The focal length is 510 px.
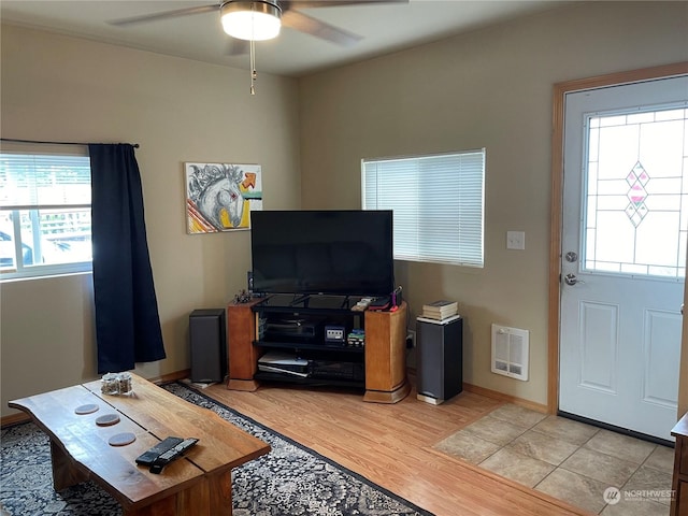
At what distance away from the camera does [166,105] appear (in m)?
4.07

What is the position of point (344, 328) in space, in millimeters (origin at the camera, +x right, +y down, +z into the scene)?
(4, 541, 3939)

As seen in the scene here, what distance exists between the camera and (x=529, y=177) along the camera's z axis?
3.44m

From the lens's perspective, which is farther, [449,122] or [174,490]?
[449,122]

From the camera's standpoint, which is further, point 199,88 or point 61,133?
point 199,88

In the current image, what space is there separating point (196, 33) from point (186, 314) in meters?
2.18

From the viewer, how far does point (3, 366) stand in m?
3.39

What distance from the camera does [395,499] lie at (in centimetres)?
251

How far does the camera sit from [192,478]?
6.29 ft

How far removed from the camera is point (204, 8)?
2244 millimetres

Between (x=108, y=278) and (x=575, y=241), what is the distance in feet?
10.6

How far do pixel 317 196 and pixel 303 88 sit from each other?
1041mm

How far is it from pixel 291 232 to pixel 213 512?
2.31m

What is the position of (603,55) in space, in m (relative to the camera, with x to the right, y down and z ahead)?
(1.55, -1.21, 3.06)

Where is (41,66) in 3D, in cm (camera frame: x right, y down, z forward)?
(-203, -128, 343)

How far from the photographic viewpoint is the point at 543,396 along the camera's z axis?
351cm

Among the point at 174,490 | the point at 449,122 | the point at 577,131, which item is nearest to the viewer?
the point at 174,490

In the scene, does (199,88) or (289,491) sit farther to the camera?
(199,88)

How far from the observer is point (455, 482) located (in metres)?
2.66

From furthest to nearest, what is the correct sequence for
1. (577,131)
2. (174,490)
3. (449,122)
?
(449,122) → (577,131) → (174,490)

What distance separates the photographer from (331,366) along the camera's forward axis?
154 inches

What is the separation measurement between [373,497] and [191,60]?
11.6 ft

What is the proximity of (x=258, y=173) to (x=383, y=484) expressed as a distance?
9.75 feet
